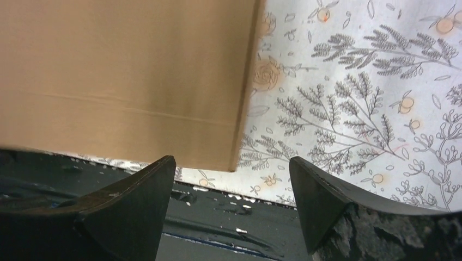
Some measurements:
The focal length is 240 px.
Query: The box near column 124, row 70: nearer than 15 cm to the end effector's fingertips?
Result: Yes
